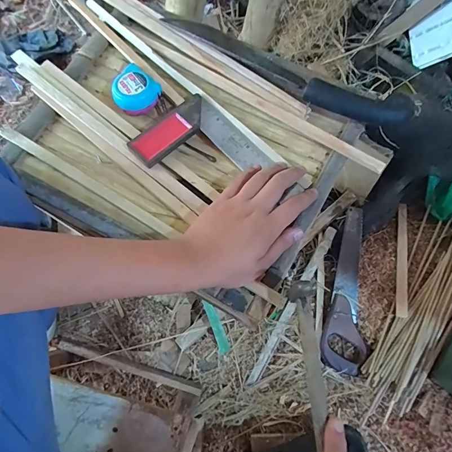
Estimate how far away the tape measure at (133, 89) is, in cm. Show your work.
Opposite edges: (115, 76), (154, 107)
Physical size ≈ 6.5 cm
Size in pixels = sqrt((154 - 115)^2 + (107 - 76)^2) = 50 px
Focal length ≈ 330 px
Depth = focal length * physical size / size in pixels = 330 * 6.5 / 50 = 42.9 cm
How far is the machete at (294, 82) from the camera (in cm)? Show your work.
Opposite edges: (162, 21), (414, 108)
Physical size ≈ 35.6 cm
Size in pixels = sqrt((414 - 162)^2 + (108 - 21)^2) = 267 px
Depth = focal length * physical size / size in pixels = 330 * 35.6 / 267 = 44.0 cm
